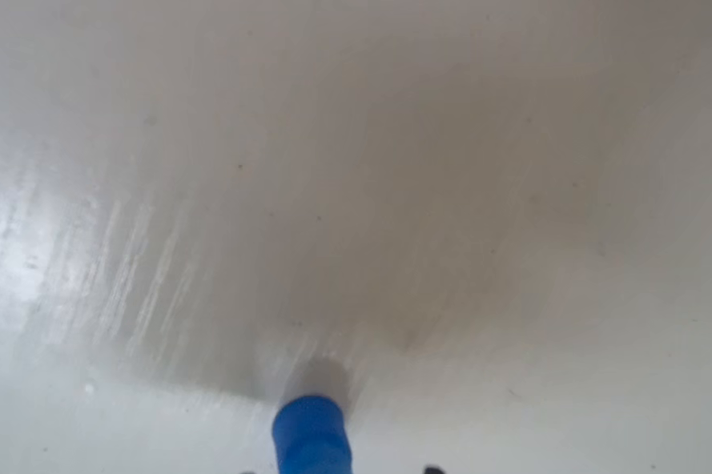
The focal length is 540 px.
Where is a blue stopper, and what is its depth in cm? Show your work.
Location: (313, 451)
Opposite edges: (278, 468), (351, 455)
Size in the image = sqrt((351 - 278)**2 + (468 - 455)**2) = 74 px
Actual size ~ 1.5 cm
Depth = focal length * actual size / size in the image = 540 * 1.5 / 74 = 10.9 cm
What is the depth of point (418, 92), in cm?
10.2
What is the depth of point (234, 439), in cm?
11.8
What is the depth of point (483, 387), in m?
0.132
